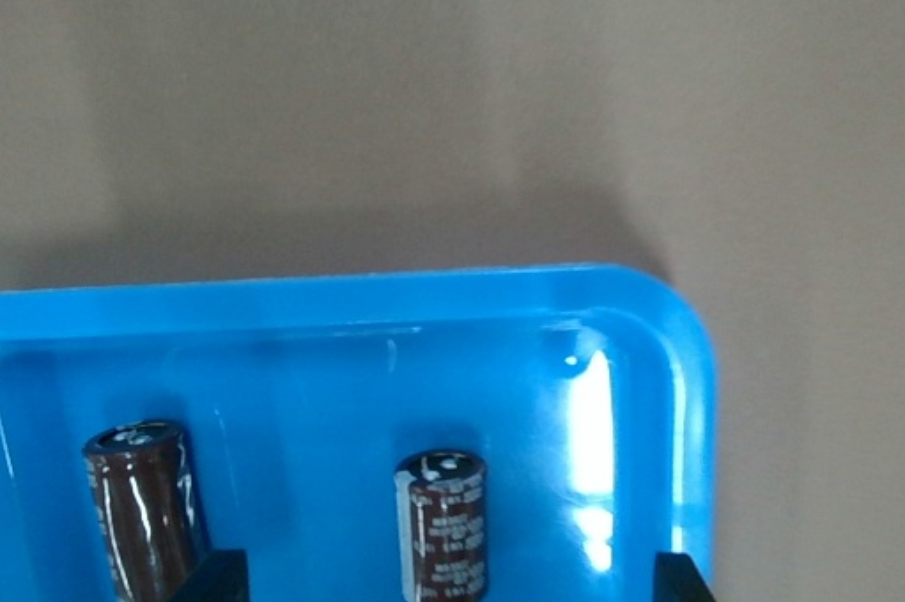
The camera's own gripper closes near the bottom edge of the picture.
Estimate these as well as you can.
the shallow bright blue plastic tray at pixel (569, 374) left or right of hand:
right
distance from fingertips to the brown electrolytic capacitor at pixel (440, 482):
5.1 centimeters
